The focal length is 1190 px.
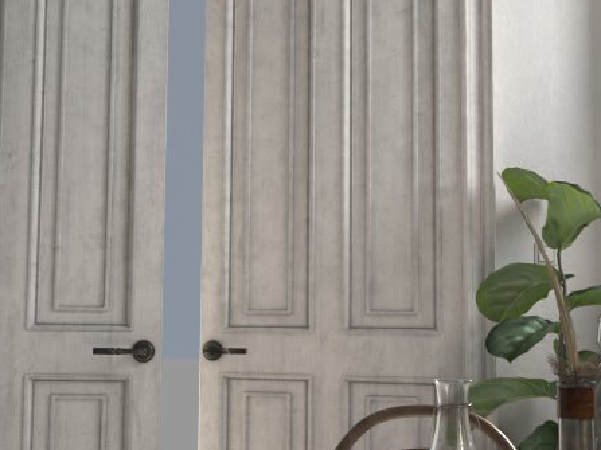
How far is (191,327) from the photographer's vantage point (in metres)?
45.7

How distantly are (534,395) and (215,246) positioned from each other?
4.56 ft

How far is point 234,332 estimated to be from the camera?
458 cm

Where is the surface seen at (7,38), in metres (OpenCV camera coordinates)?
(-1.07, -0.68, 4.30)

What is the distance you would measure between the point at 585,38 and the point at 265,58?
1.21 m

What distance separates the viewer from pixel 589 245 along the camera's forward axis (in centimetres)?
431

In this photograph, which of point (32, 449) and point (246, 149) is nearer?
point (32, 449)

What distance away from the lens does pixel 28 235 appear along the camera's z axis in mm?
4245

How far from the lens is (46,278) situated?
4254 mm

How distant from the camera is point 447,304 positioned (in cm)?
430

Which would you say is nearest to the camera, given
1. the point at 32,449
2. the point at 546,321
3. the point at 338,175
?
the point at 546,321

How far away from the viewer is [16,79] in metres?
4.29

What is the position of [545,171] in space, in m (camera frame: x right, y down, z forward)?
(0.88, -0.19, 4.32)

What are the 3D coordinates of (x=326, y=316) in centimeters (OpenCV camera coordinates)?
(9, 34, 446)

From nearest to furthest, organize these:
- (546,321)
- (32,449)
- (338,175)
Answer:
(546,321), (32,449), (338,175)

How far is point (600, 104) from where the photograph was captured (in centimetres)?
436

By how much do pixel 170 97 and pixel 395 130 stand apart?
40925 millimetres

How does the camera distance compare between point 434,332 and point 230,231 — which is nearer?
point 434,332

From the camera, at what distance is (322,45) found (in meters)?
4.56

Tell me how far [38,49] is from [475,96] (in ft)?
5.24

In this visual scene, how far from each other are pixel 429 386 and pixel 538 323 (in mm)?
628

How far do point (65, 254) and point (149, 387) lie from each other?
0.57 metres

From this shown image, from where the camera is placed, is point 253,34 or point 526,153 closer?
point 526,153
